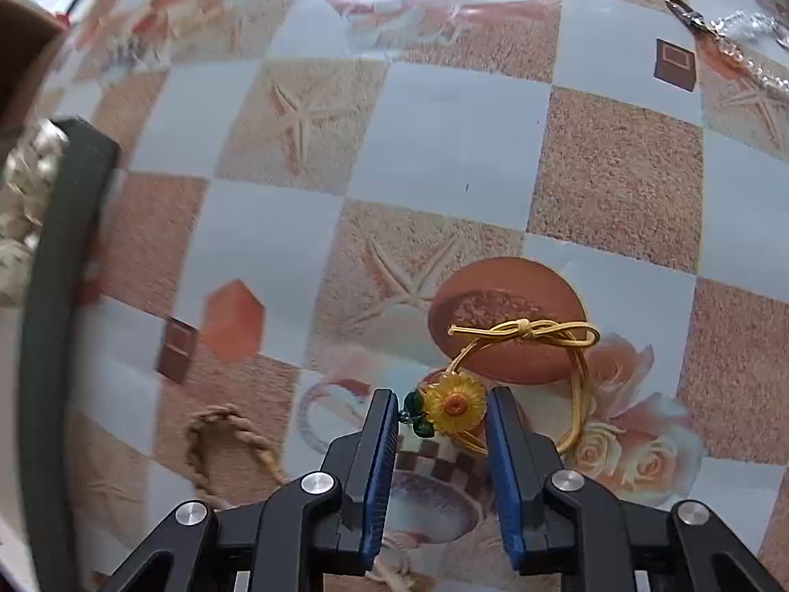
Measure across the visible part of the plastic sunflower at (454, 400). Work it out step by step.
Actual size ≈ 1.9 cm
Edge pixels: (450, 372), (459, 432)
Size in the image = √((459 - 450)² + (432 - 372)²) = 61 px
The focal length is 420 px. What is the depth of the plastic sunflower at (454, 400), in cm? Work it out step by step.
Distance = focal length · actual size / size in the image = 420 · 1.9 / 61 = 13.1 cm
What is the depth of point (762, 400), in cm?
12.4
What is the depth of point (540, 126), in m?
0.146
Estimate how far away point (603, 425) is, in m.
0.131
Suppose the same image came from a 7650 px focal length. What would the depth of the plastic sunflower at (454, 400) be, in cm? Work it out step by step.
Distance = focal length · actual size / size in the image = 7650 · 1.9 / 61 = 238.3 cm
